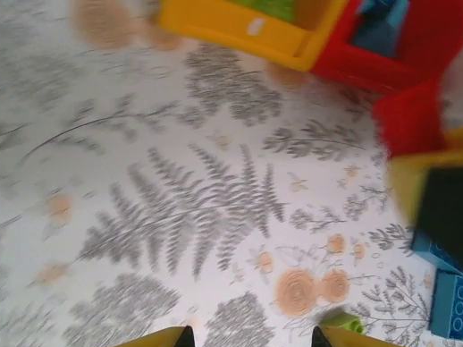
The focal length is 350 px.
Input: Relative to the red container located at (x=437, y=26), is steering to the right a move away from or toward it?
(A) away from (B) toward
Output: (B) toward
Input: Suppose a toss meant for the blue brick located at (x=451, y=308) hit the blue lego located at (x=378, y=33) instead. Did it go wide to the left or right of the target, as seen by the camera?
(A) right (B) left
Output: (B) left
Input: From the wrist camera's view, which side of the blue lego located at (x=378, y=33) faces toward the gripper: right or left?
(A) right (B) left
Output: (B) left
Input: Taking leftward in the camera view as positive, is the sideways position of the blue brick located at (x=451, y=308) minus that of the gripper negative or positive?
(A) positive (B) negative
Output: (B) negative
